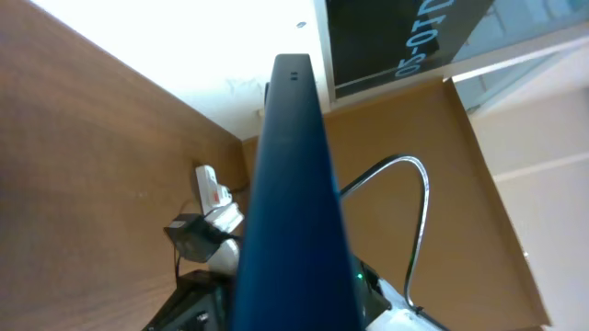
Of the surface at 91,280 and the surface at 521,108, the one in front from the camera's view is the surface at 91,280.
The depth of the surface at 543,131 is 200.8 cm.
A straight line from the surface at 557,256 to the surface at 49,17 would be 291.3 cm long.
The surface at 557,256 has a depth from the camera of 211.0 cm.
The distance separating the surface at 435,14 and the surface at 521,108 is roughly 178.0 cm.
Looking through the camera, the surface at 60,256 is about 32.4 cm away.
